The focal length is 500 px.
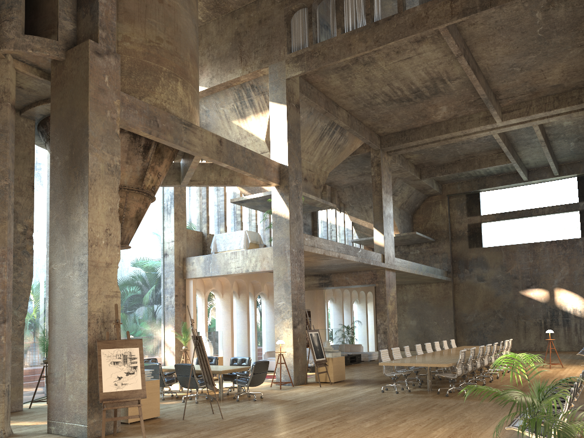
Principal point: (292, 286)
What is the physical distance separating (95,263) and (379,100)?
1269 cm

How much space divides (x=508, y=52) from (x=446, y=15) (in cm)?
353

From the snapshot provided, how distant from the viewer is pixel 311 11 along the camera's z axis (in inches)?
557

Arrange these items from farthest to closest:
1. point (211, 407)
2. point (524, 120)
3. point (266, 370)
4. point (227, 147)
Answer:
point (524, 120) → point (227, 147) → point (266, 370) → point (211, 407)

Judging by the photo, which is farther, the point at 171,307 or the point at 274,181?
the point at 171,307

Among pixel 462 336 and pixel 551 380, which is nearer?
pixel 551 380

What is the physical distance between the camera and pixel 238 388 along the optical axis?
12.1 m

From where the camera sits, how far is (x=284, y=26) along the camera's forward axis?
14.6 metres

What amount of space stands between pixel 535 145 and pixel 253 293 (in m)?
14.2

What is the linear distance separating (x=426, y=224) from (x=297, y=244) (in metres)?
16.5

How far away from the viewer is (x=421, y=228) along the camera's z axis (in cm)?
2901

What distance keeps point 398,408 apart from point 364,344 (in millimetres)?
18440

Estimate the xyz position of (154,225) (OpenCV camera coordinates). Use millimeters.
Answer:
(-16908, -7515, 61528)

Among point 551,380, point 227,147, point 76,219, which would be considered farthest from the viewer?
point 551,380

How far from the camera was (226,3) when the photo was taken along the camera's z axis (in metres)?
15.3

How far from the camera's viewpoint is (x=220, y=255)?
16.0m

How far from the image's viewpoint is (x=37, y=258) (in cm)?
4491

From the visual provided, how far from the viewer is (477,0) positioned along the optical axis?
1162 centimetres

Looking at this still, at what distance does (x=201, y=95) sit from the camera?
16.7 meters

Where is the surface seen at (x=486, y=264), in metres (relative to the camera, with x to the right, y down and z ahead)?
(10.59, -1.22, 27.26)

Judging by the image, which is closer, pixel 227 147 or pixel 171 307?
pixel 227 147

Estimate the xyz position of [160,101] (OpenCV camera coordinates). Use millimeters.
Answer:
(-2843, -4000, 10839)

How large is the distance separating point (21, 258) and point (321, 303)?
15.5m
